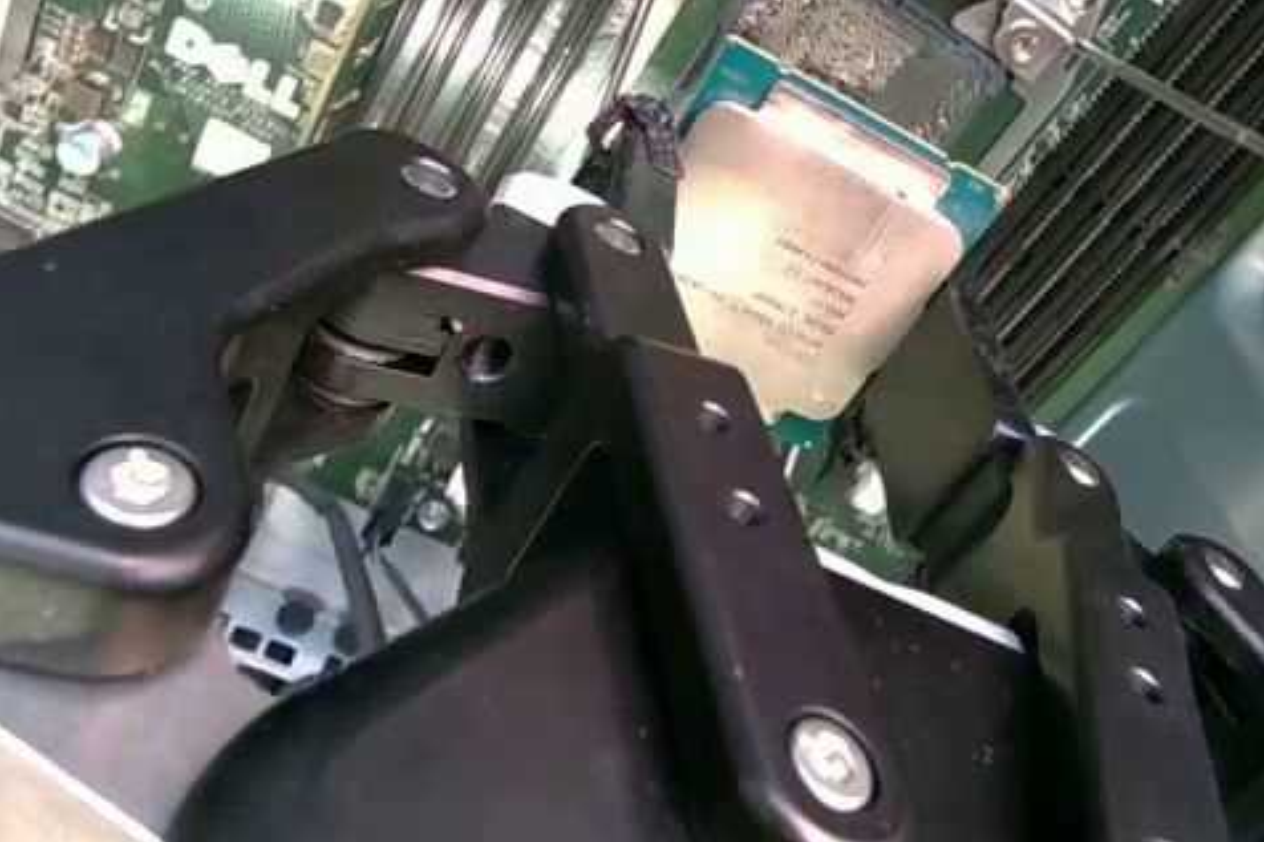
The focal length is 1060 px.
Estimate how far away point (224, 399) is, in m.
0.07
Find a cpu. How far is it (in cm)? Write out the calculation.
Pixel: (811, 269)
Edges: (685, 173), (915, 321)
Size in the image = √((915 − 685)² + (321 − 173)²) = 274 px
True size ≈ 4.1 cm
Depth = focal length × true size ÷ size in the image = 1060 × 4.1 ÷ 274 = 15.9 cm
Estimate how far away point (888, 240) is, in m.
0.15
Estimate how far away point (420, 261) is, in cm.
10.2
